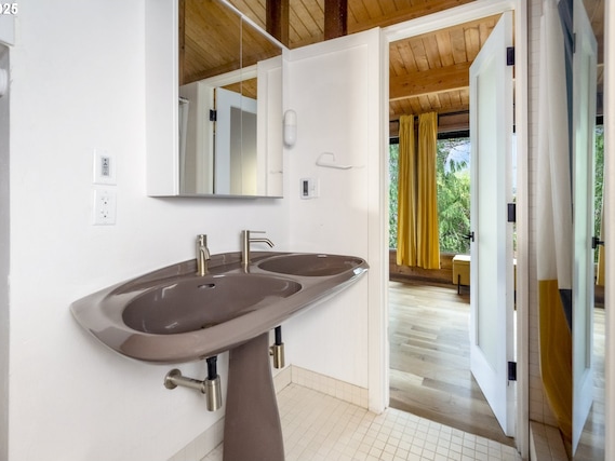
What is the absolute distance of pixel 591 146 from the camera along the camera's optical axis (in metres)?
0.76

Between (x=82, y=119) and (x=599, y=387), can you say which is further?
(x=82, y=119)

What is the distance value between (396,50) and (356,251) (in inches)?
114

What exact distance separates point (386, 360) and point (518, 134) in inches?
52.4

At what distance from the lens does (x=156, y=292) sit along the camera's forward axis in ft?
3.22

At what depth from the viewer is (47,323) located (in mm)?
859

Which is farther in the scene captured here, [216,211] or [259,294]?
[216,211]

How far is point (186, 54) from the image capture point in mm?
1215

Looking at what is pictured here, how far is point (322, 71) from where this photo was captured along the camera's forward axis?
1701mm

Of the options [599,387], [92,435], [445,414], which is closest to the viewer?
[599,387]

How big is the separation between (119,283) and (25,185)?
1.28 feet

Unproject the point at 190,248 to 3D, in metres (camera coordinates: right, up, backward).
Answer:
(-0.51, -0.08, -1.29)

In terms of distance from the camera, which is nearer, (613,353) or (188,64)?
(613,353)

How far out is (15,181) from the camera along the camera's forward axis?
2.59 feet

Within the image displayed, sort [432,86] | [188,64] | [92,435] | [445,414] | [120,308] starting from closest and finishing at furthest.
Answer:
[120,308]
[92,435]
[188,64]
[445,414]
[432,86]

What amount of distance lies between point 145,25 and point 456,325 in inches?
126

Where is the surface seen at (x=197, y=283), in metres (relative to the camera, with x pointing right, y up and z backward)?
(-0.42, -0.20, -1.12)

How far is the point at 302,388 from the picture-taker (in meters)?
1.83

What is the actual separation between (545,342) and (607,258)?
1.19 m

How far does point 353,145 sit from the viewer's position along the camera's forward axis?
1618 mm

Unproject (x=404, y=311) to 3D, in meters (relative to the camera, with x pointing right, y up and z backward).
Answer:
(1.11, -0.92, -3.28)

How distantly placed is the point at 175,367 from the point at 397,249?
4162 mm

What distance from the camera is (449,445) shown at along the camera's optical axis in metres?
1.36
